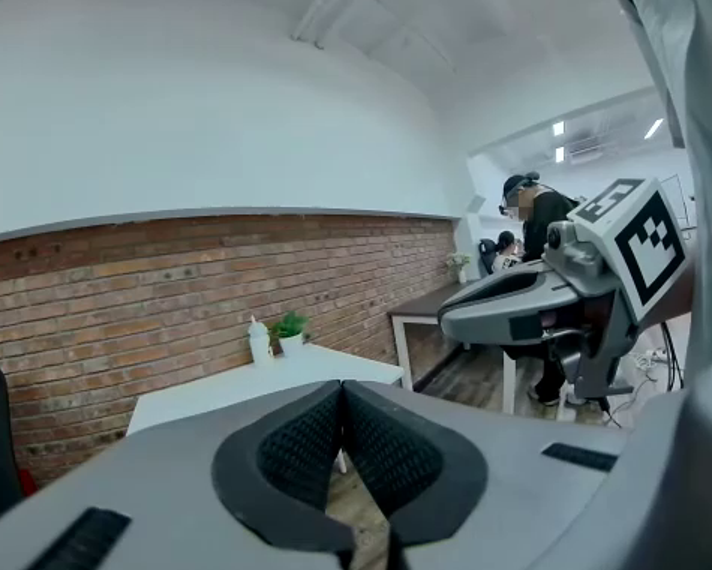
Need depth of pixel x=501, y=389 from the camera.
The distance from the camera to pixel x=501, y=389 comes out to 1.56 metres.
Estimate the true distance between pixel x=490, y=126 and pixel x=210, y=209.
Straight-line distance, pixel x=490, y=126 to pixel x=210, y=209: 2.94 metres.
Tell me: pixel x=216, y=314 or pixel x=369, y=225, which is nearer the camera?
For pixel x=216, y=314 versus pixel x=369, y=225, closer to the camera is pixel x=216, y=314.
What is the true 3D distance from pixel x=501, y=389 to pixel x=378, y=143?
A string stretched from pixel x=501, y=389 to pixel x=378, y=143 would measure 2.15 metres.
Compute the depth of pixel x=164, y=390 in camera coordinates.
The estimated depth of pixel x=164, y=390 from the camera is 0.71 metres.
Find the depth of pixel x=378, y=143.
The distance from the camera to pixel x=378, y=143 is 1.56 metres.
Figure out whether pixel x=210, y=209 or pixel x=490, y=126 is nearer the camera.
Between pixel x=490, y=126 and pixel x=210, y=209, the one closer to the camera is pixel x=210, y=209.
